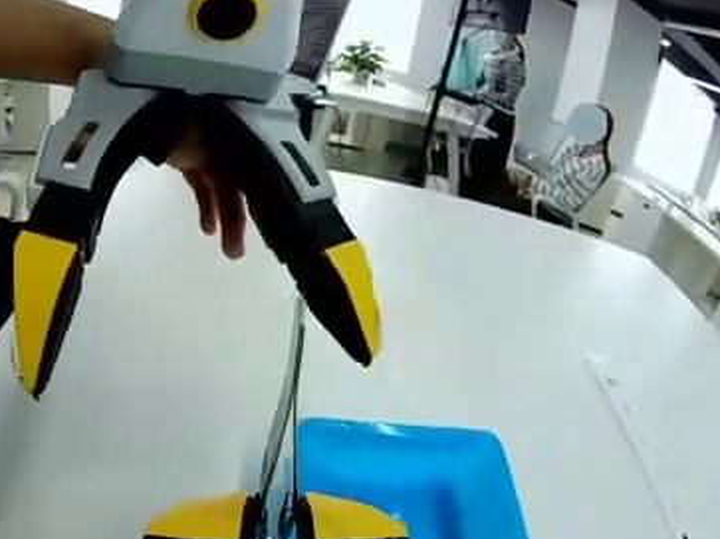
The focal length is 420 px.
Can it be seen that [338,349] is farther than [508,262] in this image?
No

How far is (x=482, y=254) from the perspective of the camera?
23.31 inches

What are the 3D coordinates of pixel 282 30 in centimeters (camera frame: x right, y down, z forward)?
(-2.7, -9.8, 15.0)

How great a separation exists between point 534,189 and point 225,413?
7.167ft

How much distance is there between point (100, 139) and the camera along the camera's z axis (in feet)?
0.417

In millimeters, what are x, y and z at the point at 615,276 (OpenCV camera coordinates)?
(507, 1, 715)

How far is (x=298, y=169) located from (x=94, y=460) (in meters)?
0.198

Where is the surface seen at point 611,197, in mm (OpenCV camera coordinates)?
(2317, -693, 3292)

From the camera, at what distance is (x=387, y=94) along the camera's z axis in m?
2.546

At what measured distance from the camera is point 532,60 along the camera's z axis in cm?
366.7

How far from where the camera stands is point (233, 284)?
378 mm

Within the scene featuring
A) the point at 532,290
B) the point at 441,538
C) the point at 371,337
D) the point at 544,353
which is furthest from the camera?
the point at 532,290

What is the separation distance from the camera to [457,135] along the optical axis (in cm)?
218.4

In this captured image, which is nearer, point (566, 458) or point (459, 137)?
point (566, 458)

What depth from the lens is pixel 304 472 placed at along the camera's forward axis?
8.36 inches

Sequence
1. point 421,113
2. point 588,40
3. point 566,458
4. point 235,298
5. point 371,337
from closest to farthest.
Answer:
point 371,337
point 566,458
point 235,298
point 421,113
point 588,40

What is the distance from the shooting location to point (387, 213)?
634 mm

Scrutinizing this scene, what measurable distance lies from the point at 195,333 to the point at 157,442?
108 millimetres

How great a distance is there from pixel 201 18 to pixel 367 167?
2850 mm

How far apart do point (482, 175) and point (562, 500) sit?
7.883ft

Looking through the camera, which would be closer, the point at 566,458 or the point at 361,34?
the point at 566,458

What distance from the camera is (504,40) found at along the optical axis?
1646mm

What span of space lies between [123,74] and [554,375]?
42.4cm
